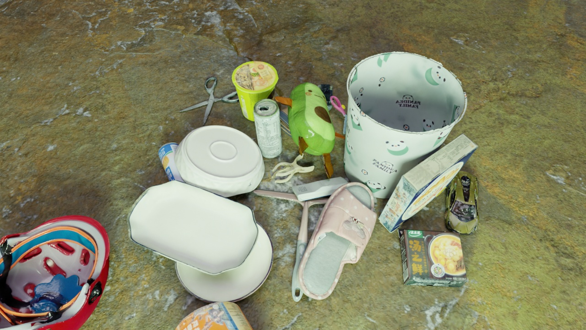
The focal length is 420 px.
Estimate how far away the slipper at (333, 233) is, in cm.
84.4
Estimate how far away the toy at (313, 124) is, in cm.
96.2
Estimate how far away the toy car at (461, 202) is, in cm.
92.8
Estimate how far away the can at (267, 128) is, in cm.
97.1
